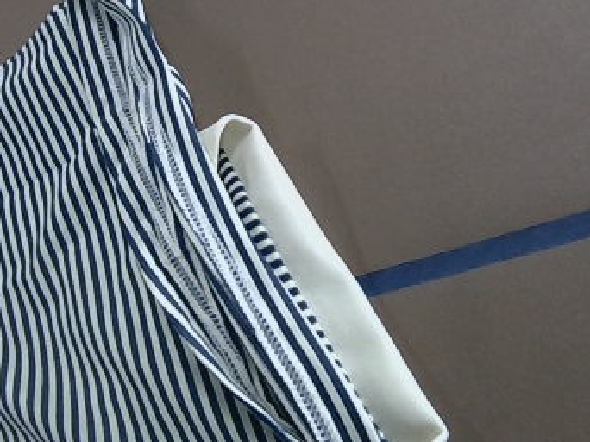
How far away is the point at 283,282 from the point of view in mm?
314

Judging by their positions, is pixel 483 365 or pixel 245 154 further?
pixel 245 154

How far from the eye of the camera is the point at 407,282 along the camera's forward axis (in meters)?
0.307

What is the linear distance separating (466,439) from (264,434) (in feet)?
0.243

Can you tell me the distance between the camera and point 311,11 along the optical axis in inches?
14.63

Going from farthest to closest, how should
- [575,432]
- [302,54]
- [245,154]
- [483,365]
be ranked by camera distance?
[302,54], [245,154], [483,365], [575,432]

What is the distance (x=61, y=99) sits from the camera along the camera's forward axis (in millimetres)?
399

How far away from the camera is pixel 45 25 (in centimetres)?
41.2

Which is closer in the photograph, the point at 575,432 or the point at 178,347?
the point at 575,432

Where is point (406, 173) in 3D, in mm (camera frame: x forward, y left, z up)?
(323, -45, 19)

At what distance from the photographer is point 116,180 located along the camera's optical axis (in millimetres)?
362

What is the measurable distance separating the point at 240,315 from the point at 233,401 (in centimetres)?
3.5

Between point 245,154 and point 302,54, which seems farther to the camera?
point 302,54

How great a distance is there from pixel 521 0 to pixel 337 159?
9.8 centimetres

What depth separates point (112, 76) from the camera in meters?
0.392

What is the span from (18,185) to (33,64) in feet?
0.205

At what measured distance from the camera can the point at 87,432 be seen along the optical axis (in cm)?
32.4

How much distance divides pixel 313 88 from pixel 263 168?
49 mm

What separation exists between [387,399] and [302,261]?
0.208 feet

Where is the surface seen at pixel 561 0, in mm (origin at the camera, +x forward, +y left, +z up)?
(322, -106, 87)

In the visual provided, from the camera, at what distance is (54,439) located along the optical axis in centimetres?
32.5

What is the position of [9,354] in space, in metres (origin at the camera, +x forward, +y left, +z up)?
(0.360, 0.130, -0.061)

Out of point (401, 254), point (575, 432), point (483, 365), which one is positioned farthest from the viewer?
point (401, 254)
